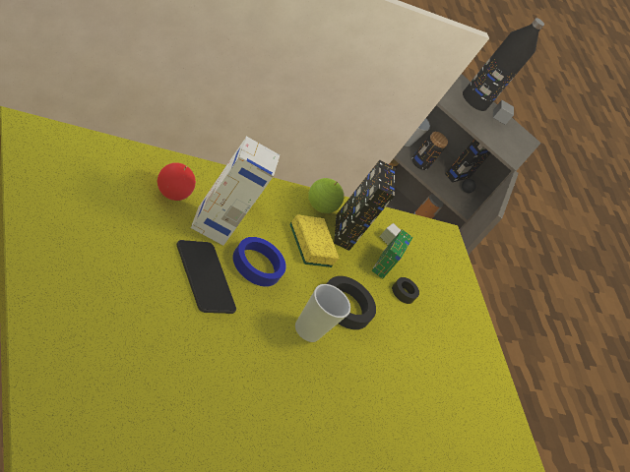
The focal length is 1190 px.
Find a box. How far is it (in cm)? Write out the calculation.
Position in the image: (364, 205)
Endpoints: (334, 243), (394, 168)
Apparent size = √((394 - 334)² + (243 - 168)²) = 96 px
Actual size ≈ 19.6 cm
Distance from the camera = focal length × actual size / apparent size = 1190 × 19.6 / 96 = 243.0 cm
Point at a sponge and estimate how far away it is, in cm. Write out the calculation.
Position in the image: (314, 241)
Endpoints: (304, 215), (323, 266)
Apparent size = √((323 - 304)² + (266 - 215)²) = 54 px
Actual size ≈ 11.2 cm
Distance from the camera = focal length × actual size / apparent size = 1190 × 11.2 / 54 = 246.8 cm
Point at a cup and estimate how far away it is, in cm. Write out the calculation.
Position in the image: (322, 313)
Endpoints: (299, 333), (340, 292)
Apparent size = √((340 - 299)² + (333 - 292)²) = 58 px
Actual size ≈ 10.8 cm
Distance from the camera = focal length × actual size / apparent size = 1190 × 10.8 / 58 = 221.6 cm
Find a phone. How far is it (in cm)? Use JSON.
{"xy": [206, 276], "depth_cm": 214.2}
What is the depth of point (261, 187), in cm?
213.5
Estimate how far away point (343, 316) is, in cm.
213.3
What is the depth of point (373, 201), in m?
2.33
